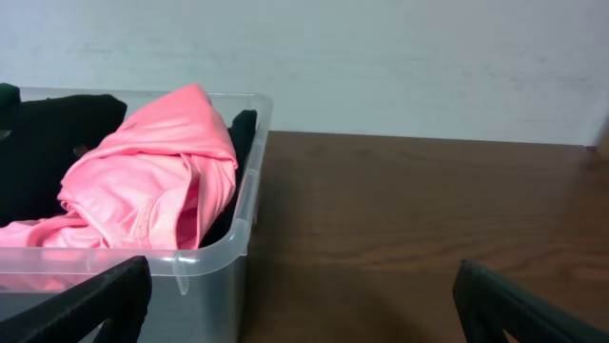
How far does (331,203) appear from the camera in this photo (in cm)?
42.2

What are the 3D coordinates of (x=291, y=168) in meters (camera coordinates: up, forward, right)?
(0.003, 0.499, -0.016)

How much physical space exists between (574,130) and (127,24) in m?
0.853

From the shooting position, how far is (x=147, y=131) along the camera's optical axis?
24.1 cm

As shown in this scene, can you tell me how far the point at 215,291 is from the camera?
172 millimetres

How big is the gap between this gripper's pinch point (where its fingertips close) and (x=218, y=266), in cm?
7.2

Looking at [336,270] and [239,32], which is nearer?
[336,270]

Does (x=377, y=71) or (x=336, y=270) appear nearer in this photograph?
(x=336, y=270)

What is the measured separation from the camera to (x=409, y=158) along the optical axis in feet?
1.782

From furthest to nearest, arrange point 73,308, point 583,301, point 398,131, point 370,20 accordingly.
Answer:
point 398,131 → point 370,20 → point 583,301 → point 73,308

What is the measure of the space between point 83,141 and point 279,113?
379mm

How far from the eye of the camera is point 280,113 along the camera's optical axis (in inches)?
23.50

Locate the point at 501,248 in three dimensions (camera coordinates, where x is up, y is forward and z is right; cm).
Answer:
(-9.1, 35.6, 23.3)

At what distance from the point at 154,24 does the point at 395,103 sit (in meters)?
0.445

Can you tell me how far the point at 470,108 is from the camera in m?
0.589

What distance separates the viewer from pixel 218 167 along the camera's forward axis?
224 mm

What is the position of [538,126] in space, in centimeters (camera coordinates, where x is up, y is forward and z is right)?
(8.7, 60.4, 46.7)

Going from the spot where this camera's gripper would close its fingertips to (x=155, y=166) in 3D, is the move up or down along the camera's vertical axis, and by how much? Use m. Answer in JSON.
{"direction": "up", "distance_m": 0.037}

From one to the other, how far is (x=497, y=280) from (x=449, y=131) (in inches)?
23.56

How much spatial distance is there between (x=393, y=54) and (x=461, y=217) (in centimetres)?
30.3

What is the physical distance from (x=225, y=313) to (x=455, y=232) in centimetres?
29.7

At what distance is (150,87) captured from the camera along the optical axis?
565 millimetres

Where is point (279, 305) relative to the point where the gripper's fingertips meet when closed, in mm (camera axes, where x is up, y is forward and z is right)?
(-89, 188, -20)

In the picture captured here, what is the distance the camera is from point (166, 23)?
511 mm

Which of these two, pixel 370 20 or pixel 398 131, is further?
pixel 398 131

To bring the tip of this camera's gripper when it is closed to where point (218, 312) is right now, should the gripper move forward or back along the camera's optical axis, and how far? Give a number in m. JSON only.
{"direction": "forward", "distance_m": 0.096}

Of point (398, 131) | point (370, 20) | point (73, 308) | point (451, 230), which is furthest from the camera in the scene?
point (398, 131)
